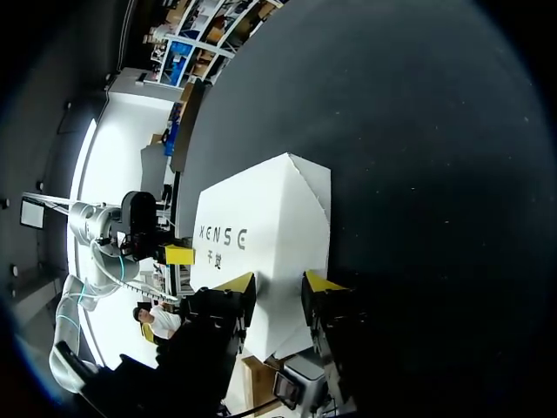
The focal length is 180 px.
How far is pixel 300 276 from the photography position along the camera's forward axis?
10.5 cm

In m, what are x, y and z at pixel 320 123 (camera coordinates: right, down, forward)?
(0.034, -0.073, 0.140)

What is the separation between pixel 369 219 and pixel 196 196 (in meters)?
0.440

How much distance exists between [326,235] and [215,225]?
0.355 ft

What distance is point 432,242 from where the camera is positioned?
6.9cm

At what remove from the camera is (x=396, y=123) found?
0.089m

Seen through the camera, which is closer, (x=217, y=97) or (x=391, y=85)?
(x=391, y=85)

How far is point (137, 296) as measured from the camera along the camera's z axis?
6.897 ft

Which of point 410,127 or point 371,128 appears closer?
point 410,127

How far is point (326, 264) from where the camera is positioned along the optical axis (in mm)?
114

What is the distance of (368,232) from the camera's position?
0.101 m

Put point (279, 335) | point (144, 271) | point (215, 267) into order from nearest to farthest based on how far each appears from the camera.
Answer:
1. point (279, 335)
2. point (215, 267)
3. point (144, 271)

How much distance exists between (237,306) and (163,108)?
400.6 cm

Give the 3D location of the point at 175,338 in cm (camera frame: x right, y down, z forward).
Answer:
(-3.9, 4.7, 4.7)

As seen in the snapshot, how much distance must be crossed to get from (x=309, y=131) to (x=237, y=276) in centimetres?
13.3

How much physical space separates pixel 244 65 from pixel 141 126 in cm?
350.3

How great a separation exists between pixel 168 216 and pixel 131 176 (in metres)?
2.179

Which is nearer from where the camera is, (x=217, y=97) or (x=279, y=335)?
(x=279, y=335)

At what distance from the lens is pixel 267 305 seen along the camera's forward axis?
3.85 inches

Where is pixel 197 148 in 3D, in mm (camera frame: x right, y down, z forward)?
(-281, -205, 549)

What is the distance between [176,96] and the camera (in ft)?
8.632

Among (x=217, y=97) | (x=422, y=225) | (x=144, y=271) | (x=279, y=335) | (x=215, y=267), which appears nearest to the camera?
(x=422, y=225)

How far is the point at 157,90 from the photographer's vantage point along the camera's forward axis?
7.780ft
